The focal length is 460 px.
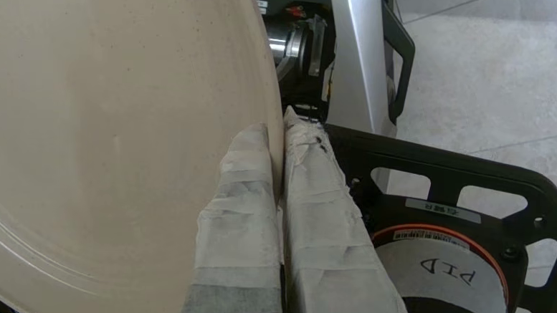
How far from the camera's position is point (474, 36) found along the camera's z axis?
1009 millimetres

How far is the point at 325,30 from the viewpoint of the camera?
0.873 m

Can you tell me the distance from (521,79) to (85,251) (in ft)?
3.380

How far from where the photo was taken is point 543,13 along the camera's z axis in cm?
95.6

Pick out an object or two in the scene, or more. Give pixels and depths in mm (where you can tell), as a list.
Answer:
- grey floor (552,57): 985 mm
- cream plate (43,108)

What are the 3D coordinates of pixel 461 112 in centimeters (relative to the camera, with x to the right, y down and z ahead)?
(41.2, -9.9, 108.8)

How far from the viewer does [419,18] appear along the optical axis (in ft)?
3.367

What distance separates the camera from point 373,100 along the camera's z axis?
87.2 cm

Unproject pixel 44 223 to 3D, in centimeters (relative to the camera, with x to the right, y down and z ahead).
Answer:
(-11.2, 3.2, 21.0)

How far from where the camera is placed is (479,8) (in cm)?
98.5

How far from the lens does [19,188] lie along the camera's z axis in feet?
0.679

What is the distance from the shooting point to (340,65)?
2.858ft

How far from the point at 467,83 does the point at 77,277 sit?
1010mm

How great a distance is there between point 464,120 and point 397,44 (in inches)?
13.76
